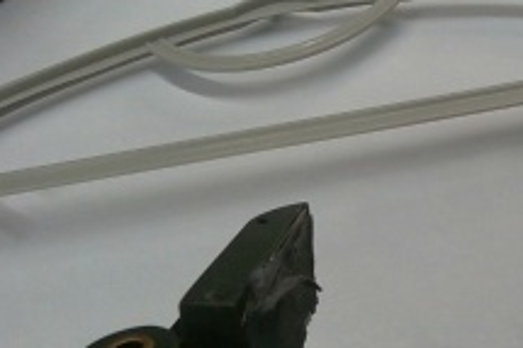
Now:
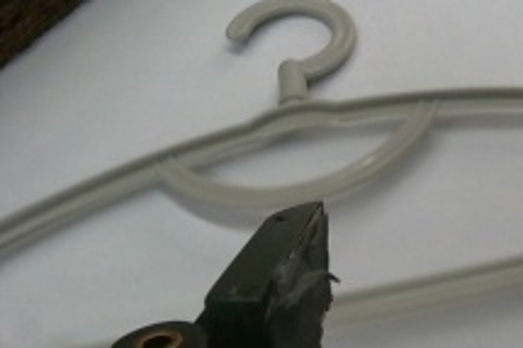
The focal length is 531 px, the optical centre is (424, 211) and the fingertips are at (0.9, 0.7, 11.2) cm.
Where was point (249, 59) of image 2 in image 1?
out of view
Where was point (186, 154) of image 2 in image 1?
[175, 35]
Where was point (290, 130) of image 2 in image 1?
[271, 15]
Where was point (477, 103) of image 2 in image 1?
out of view
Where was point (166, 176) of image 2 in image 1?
[157, 52]
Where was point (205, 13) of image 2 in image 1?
out of view
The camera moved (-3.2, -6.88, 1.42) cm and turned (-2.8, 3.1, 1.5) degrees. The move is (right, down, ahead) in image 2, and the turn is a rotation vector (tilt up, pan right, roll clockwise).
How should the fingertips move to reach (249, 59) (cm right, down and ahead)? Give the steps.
In image 1: out of view, so can't triangulate
Depth ≈ 26.4 cm
Right of the camera = (x − centre x) × depth / focal length = (249 − 424) × 26.4 / 531 = -8.7 cm
Down from the camera = (y − centre y) × depth / focal length = (59 − 211) × 26.4 / 531 = -7.6 cm
From the fingertips = (right, down, depth) − fingertips = (-8.7, -7.6, 26.4) − (0.9, 0.7, 11.2) = (-9.6, -8.3, 15.2) cm
Would closing now pinch that exact spot? no
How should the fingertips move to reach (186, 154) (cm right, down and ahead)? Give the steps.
In image 1: (175, 35)
Lens distortion: small
Corrected for the turn = (175, 35) rotated by (2.8, -3.1, -1.5) degrees = (129, 8)
Disparity in y = 8 − 154 = -146 px
Pixels from centre = 8 − 211 = -203 px
Depth = (focal length × move down − pixels from centre × move ahead) / disparity = (531 × (-6.88) − (-203) × 1.42) / (-146) = (-3653.28 − (-288.26)) / (-146) = -3365.02 / (-146) = 23.0 cm
Right of the camera = (x − centre x) × depth / focal length = (186 − 424) × 23.0 / 531 = -10.3 cm
Down from the camera = (y − centre y) × depth / focal length = (154 − 211) × 23.0 / 531 = -2.5 cm
From the fingertips = (right, down, depth) − fingertips = (-10.3, -2.5, 23.0) − (0.9, 0.7, 11.2) = (-11.2, -3.2, 11.8) cm
Would closing now pinch that exact spot? no
